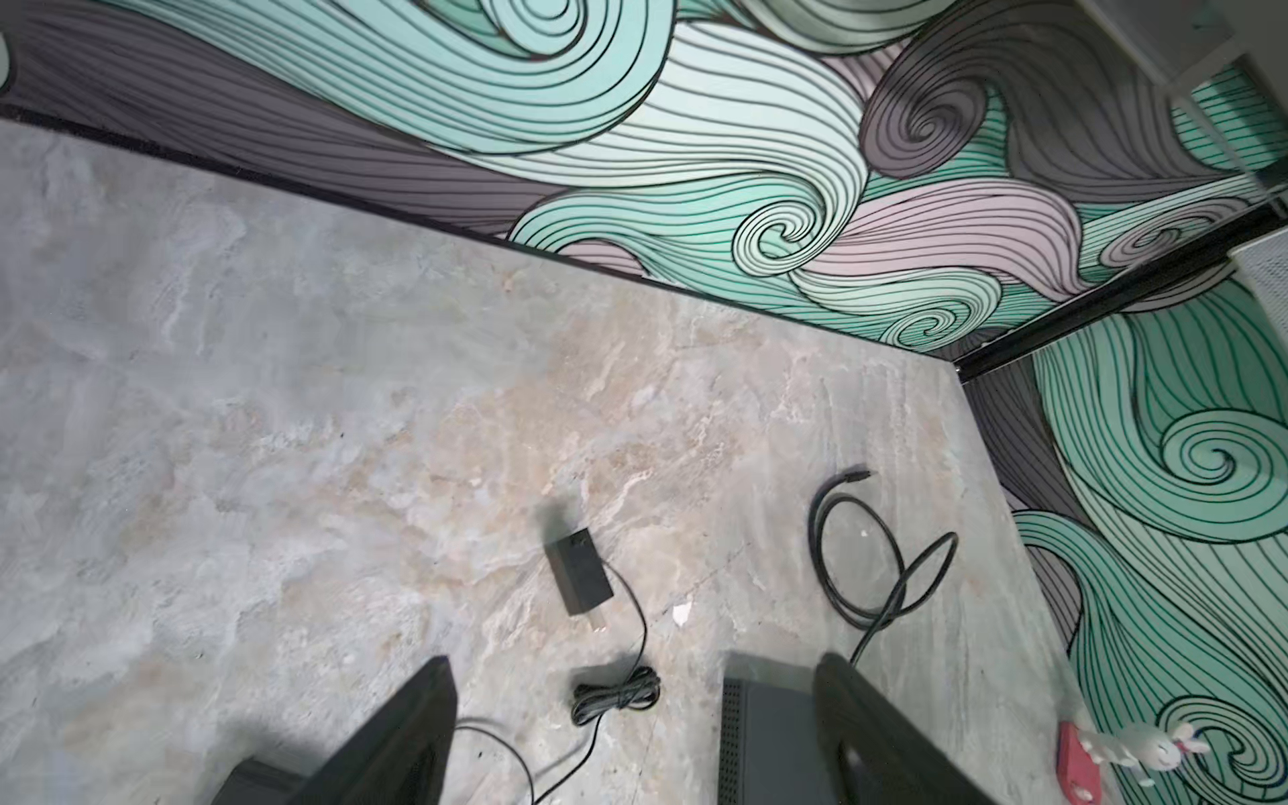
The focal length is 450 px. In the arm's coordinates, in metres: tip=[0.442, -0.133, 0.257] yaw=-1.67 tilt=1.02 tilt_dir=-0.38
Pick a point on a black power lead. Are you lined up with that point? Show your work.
Black power lead: pixel (869, 622)
Where the gripper would land if lowered vertically: (472, 675)
Offset right in the image ≈ 0.373 m
Offset up in the image ≈ 0.040 m
Image right, in the arm's axes = (cos(yaw), sin(yaw)) = (cos(-1.67), sin(-1.67)) = (-0.099, -0.995)
Image up, in the arm's axes = (-sin(yaw), cos(yaw)) = (0.995, -0.099)
Move = offset right · image right + offset up · image up = 0.373 · (-0.099, -0.995) + 0.040 · (0.995, -0.099) = (0.003, -0.375) m
Target = tip + move = (0.442, -0.133) + (0.003, -0.375) = (0.445, -0.508) m
Distance to move = √(0.003² + (-0.375)²) = 0.375 m
Lined up (within 0.02 m)? 0.375 ≥ 0.02, so no
